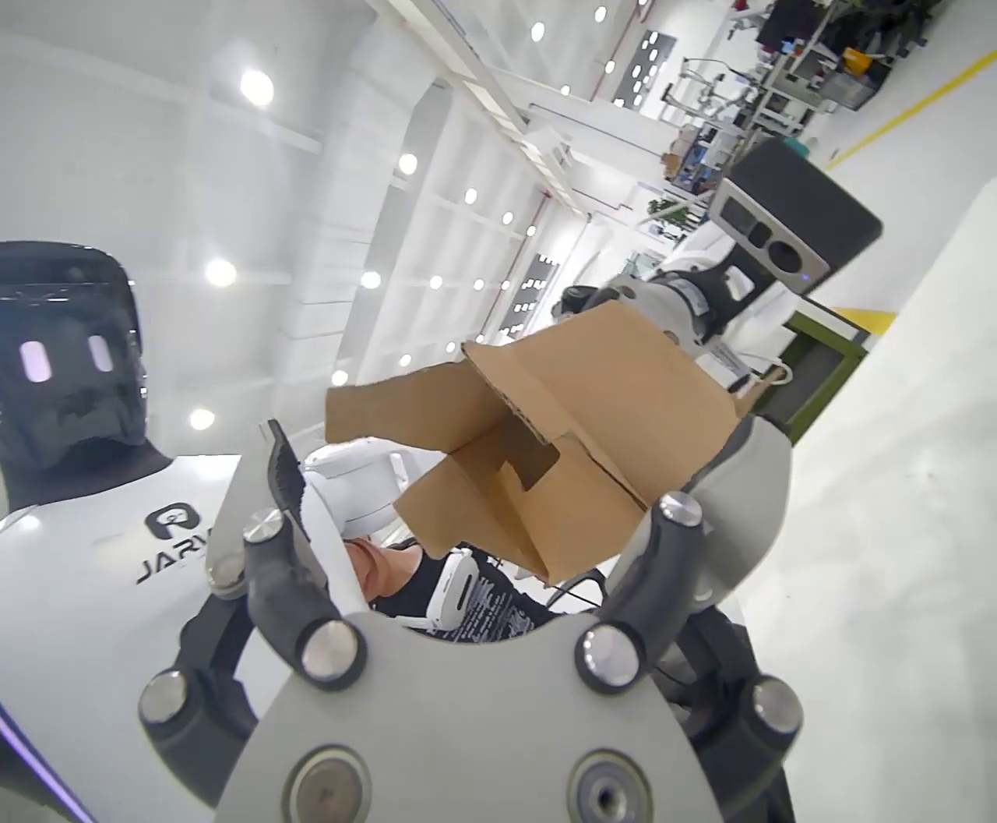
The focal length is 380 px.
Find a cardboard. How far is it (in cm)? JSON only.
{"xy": [562, 429], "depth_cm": 12.3}
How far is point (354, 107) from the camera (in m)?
3.869
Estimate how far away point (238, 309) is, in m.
4.250
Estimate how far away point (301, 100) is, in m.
3.757
